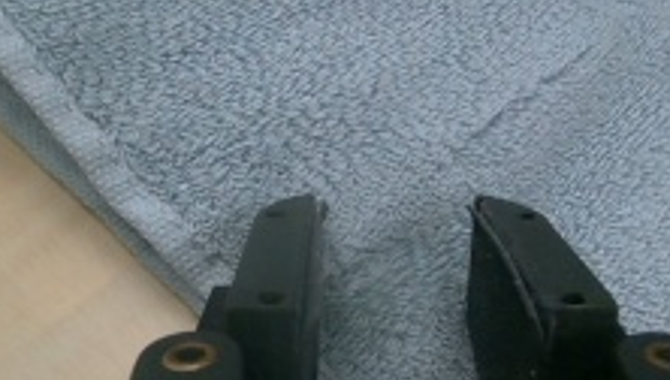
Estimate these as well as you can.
what's the gap in depth from pixel (95, 131) to pixel (532, 49)
Report lengths in cm. No need to be exact. Don't use digits. -> Six centimetres
closer one? pixel (324, 37) / the stitched hem seen at (70, 146) -> The stitched hem seen at (70, 146)
Can you tell how far pixel (282, 294) is from the camera? Report lengths in cm. No need to be exact. Don't use digits. -> Seven centimetres
Of the two, pixel (215, 79) and pixel (200, 366), which is closest to the camera? -> Pixel (200, 366)
What is the Euclidean distance between the stitched hem seen at (70, 146) and pixel (532, 49)? Report lengths in cm. No need to be exact. Don't use digits. -> Eleven centimetres
Next, the distance between pixel (282, 294) and pixel (215, 79). Report lengths in cm. No need to be exact. Don't use digits. -> Six centimetres
